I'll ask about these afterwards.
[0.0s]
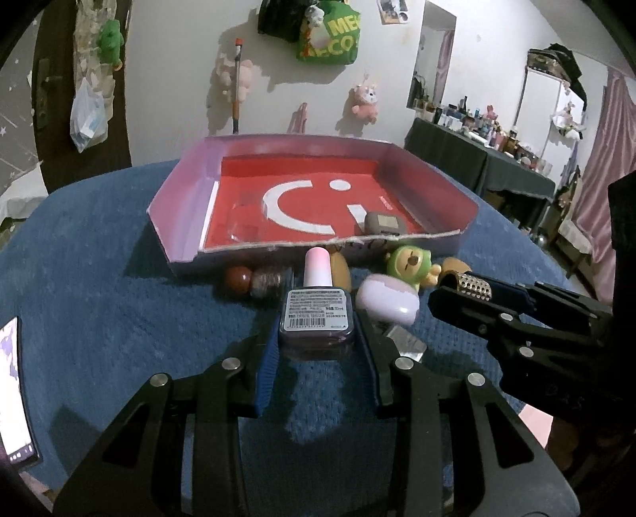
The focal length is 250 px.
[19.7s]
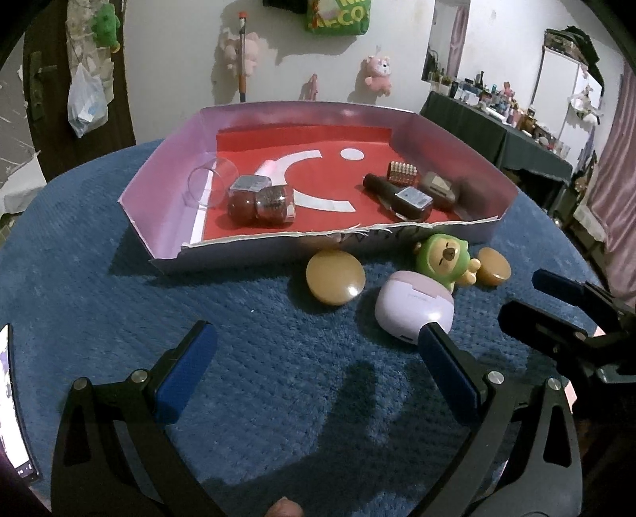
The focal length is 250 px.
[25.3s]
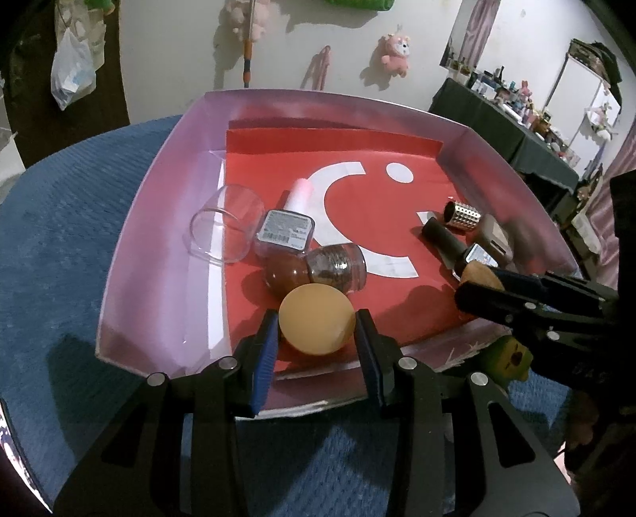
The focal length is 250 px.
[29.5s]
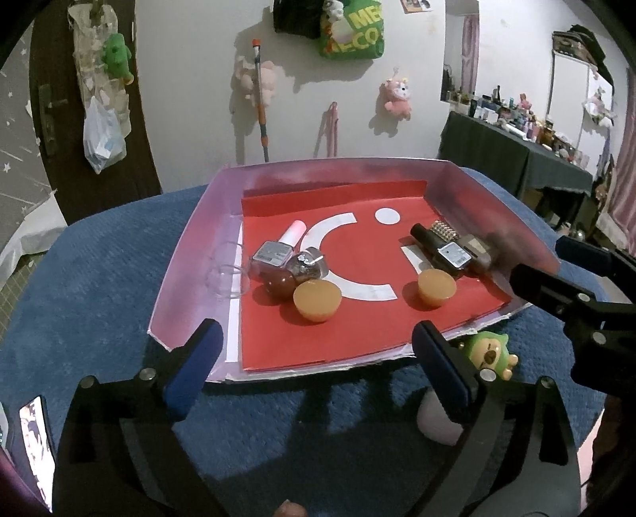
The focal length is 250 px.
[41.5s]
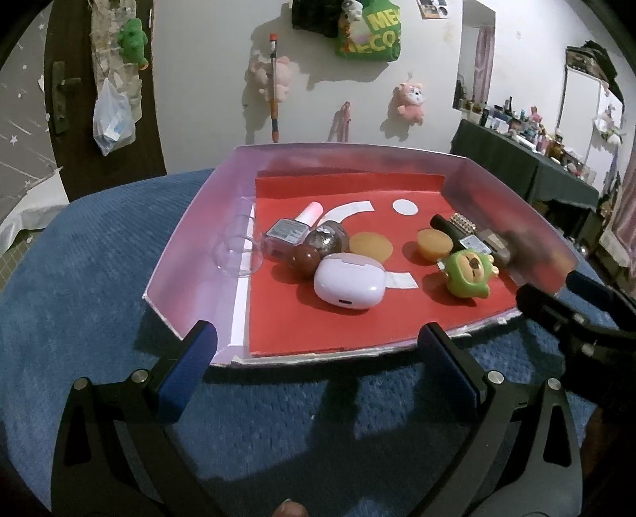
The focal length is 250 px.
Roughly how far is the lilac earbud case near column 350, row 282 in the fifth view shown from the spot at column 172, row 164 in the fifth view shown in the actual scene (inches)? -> 59.1 inches
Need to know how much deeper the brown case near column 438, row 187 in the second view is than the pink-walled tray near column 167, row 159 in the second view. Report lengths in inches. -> 2.4 inches
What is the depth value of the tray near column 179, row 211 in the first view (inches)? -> 8.4 inches
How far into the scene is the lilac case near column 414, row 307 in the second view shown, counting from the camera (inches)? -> 5.2 inches
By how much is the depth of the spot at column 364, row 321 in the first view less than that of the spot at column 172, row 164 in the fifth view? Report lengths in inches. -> 44.3 inches
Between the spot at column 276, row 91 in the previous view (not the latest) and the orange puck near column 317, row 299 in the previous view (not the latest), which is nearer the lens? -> The orange puck near column 317, row 299 in the previous view (not the latest)
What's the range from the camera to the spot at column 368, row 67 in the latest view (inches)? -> 39.5 inches
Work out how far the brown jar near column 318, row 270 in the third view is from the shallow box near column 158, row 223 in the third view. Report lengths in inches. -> 3.5 inches
